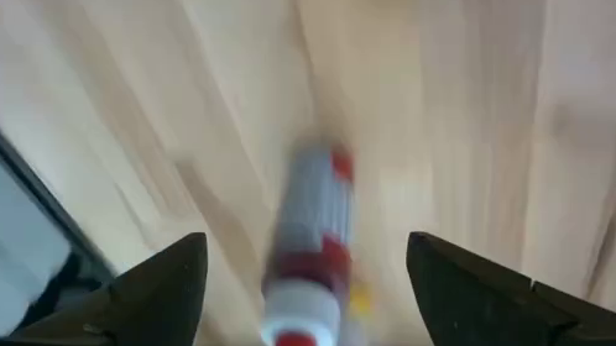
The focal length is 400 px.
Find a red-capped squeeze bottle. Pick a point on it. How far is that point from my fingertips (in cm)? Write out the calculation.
Where the fingertips would meet: pixel (318, 257), depth ~ 10.9 cm
Red-capped squeeze bottle: pixel (307, 276), depth ~ 13.9 cm
Ahead = object depth - fingertip depth = 13.9 - 10.9 = 3.0 cm
Right of the fingertips ~ -0.1 cm
Down from the fingertips ~ 1.1 cm
Distance = sqrt(ahead**2 + right**2 + down**2) = sqrt(3.0**2 + (-0.1)**2 + 1.1**2) = 3.2 cm
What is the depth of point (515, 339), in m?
0.07
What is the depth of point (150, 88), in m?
0.19
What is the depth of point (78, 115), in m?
0.21
